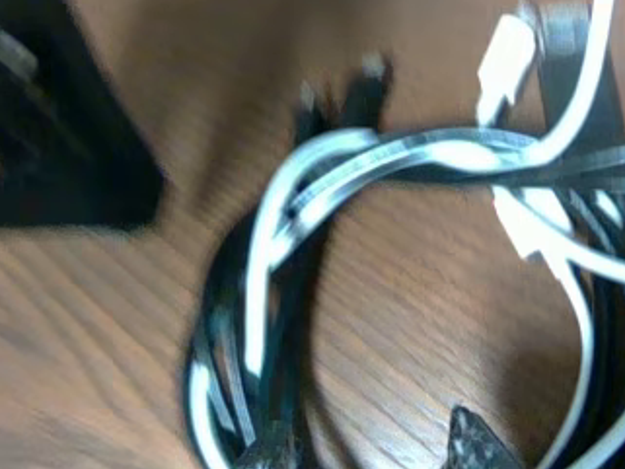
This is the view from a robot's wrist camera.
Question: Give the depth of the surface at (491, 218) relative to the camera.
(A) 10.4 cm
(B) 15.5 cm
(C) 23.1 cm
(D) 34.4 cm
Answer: (B) 15.5 cm

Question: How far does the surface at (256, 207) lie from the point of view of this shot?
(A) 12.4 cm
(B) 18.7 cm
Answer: (B) 18.7 cm

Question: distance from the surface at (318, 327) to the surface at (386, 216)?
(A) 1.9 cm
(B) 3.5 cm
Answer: (B) 3.5 cm

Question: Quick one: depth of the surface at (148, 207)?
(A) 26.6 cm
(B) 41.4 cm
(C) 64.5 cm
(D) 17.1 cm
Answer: (D) 17.1 cm

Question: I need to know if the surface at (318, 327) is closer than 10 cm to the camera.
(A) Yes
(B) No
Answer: (B) No

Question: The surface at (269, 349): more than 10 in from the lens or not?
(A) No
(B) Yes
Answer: (A) No

